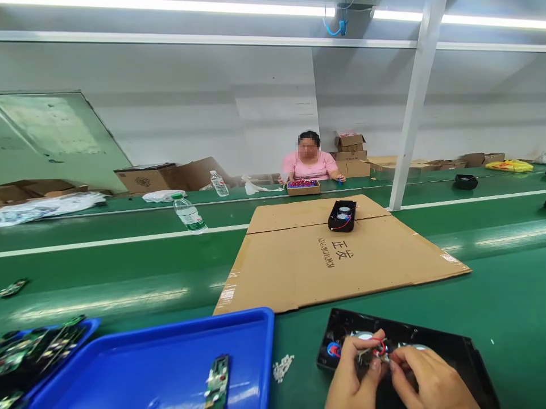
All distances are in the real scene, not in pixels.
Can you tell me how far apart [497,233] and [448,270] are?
0.397 metres

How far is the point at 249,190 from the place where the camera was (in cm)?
132.4

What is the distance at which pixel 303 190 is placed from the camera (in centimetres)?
109.3

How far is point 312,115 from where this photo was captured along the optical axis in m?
2.241

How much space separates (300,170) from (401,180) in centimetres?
95.9

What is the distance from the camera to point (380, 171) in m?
1.185

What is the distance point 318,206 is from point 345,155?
2.239 metres

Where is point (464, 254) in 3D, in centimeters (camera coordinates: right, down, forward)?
(55.1, 19.8, 39.0)

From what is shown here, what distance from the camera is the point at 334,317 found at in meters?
0.307

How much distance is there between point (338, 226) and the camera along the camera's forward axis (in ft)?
1.990

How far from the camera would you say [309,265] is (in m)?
0.502

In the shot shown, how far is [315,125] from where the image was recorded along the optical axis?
2300 mm

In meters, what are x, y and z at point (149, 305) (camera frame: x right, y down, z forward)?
(-0.292, 0.333, 0.552)

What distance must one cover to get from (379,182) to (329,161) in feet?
1.651

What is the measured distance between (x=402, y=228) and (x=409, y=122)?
1.689 feet

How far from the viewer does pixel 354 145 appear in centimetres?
272.9

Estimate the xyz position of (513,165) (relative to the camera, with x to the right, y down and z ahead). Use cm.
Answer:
(195.5, -43.8, 97.7)
